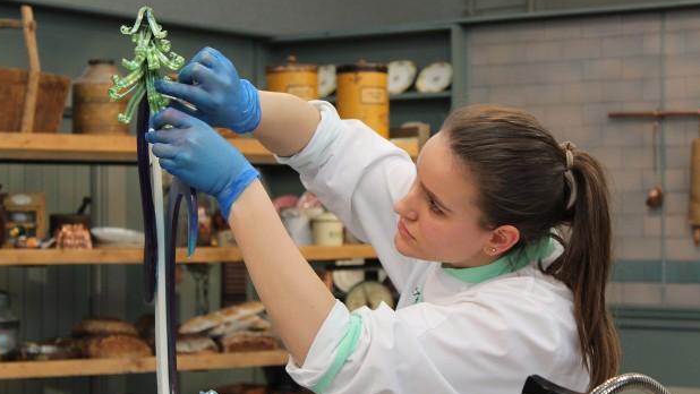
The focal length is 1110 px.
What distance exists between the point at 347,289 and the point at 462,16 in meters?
2.84

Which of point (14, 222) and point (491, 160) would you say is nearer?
point (491, 160)

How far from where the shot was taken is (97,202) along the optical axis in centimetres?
449

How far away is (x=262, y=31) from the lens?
5736mm

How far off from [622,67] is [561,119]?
0.37 meters

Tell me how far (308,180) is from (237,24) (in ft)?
13.1

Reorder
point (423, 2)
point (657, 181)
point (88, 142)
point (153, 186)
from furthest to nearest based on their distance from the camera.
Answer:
point (423, 2)
point (657, 181)
point (88, 142)
point (153, 186)

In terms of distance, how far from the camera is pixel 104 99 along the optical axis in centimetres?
340

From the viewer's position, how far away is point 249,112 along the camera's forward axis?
152 centimetres

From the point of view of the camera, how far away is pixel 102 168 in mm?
4503

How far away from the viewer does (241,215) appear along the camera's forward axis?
1366 millimetres

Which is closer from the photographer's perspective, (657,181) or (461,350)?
(461,350)

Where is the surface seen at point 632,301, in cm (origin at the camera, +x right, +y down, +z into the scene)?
(130, 48, 508)

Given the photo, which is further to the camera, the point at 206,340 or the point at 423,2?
the point at 423,2

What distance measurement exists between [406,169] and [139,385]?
9.35 feet

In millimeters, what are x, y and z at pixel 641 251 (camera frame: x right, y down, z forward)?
(1343, 253, 5090)

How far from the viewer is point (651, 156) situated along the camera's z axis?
5.09 m

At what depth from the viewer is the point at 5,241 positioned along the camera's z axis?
3.33 m

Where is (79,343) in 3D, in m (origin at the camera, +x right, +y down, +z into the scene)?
(-0.86, 0.46, 3.51)

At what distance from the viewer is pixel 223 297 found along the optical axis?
4799 millimetres

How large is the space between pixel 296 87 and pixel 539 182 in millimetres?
2210

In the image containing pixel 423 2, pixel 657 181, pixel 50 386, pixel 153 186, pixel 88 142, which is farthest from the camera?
pixel 423 2

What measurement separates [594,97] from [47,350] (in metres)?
2.88
